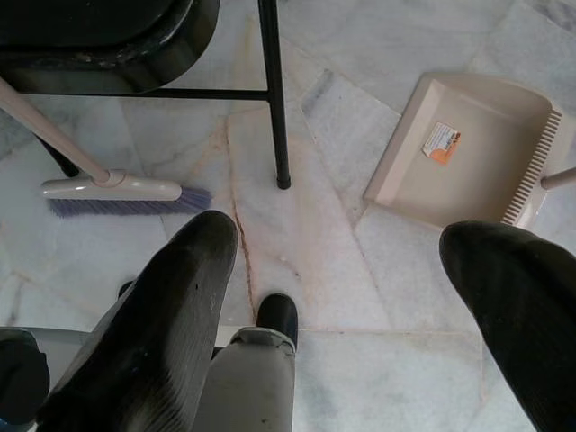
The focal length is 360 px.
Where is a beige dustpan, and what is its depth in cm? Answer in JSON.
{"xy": [468, 153], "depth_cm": 62.5}
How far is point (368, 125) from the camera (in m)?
0.660
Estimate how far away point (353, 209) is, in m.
0.650
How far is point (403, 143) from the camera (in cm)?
64.2
